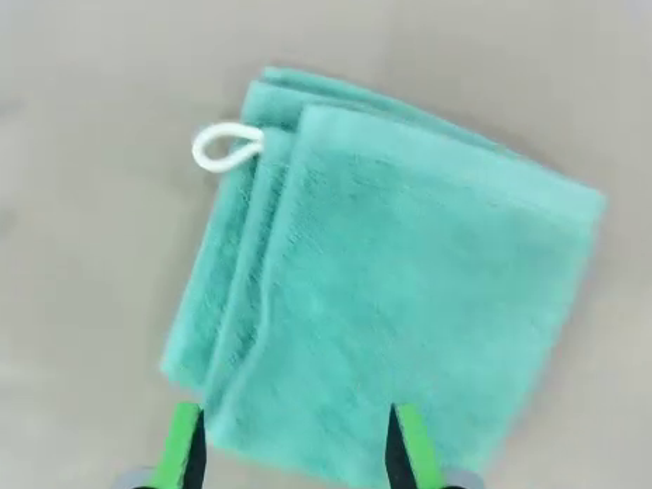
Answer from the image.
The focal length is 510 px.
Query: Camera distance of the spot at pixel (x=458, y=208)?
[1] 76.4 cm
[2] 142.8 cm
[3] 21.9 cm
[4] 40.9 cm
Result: 3
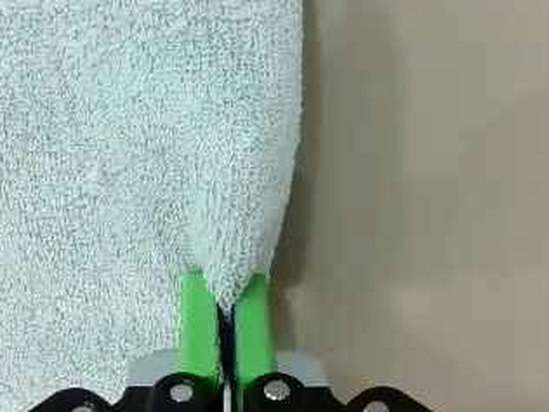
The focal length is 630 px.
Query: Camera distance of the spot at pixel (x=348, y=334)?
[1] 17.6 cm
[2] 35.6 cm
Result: 1
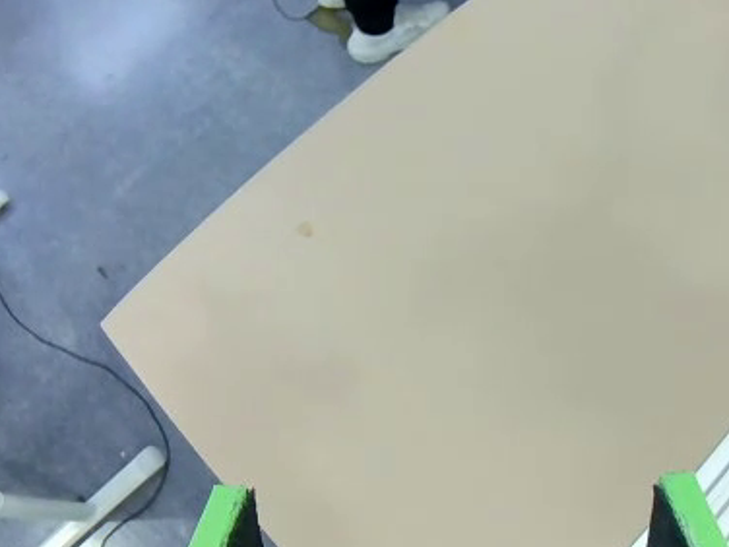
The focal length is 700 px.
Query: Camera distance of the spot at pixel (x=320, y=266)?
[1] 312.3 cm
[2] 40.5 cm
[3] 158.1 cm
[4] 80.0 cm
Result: 4
